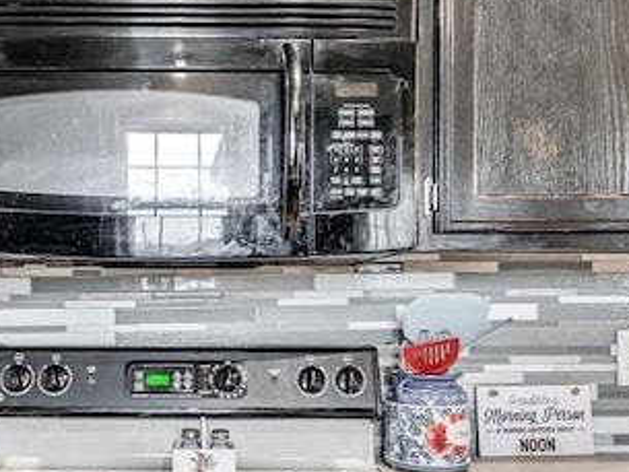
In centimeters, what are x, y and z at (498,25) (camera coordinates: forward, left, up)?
(131, -30, 35)

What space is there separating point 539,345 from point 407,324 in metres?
0.31

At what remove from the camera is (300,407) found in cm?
140

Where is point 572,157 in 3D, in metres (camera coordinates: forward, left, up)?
(1.32, -0.42, 0.12)

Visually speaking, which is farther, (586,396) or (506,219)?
(586,396)

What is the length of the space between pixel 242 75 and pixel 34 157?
1.20 ft

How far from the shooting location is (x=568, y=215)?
4.31 ft

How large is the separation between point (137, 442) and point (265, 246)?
20.1 inches

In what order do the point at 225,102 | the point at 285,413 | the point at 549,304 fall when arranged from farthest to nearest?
the point at 549,304 → the point at 285,413 → the point at 225,102

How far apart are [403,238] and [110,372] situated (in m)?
0.63

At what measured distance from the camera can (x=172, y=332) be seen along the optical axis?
4.90ft

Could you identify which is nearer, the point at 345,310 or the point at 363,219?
the point at 363,219

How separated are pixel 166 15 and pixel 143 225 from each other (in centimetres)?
35

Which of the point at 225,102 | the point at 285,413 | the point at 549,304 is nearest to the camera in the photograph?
the point at 225,102

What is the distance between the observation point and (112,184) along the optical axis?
1.12 m

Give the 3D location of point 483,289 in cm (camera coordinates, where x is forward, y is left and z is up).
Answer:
(163, -36, -12)

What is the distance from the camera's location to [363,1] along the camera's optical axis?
124 centimetres

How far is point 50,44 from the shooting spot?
1.12 metres

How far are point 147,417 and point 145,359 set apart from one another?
12cm

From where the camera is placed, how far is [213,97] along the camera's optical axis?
1164mm

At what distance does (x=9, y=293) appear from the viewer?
1432 millimetres

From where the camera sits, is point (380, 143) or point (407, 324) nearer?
point (380, 143)

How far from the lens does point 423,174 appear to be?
127 centimetres
